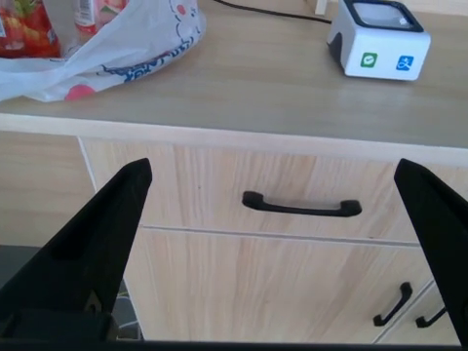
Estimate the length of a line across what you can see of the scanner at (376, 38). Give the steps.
Actual size ≈ 12.8 cm
Opposite edges: (328, 35), (430, 43)
Size in the image = √((430 - 328)² + (43 - 35)²) = 102 px
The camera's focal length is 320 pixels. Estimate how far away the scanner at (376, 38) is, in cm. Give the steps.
Distance = focal length × actual size / size in the image = 320 × 12.8 / 102 = 40.2 cm
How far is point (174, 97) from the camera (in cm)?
32.3
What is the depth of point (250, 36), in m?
0.469
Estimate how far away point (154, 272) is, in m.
0.454
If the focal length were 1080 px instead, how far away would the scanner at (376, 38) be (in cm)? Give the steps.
Distance = focal length × actual size / size in the image = 1080 × 12.8 / 102 = 135.5 cm
